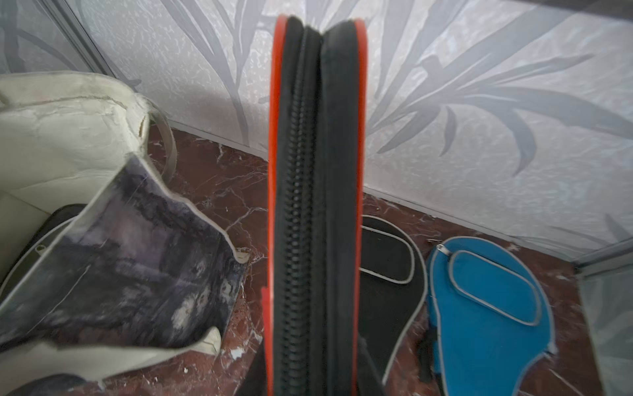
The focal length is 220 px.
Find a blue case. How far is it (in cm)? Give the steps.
Pixel: (489, 302)
Edges: (429, 316), (552, 316)
Apparent span = 552 - 429 = 123 px
Real span ≈ 20.2 cm
Depth = focal length · real span / apparent span = 220 · 20.2 / 123 = 36.1 cm
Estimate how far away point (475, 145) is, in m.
0.386
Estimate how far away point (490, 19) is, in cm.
26.7
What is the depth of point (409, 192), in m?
0.520
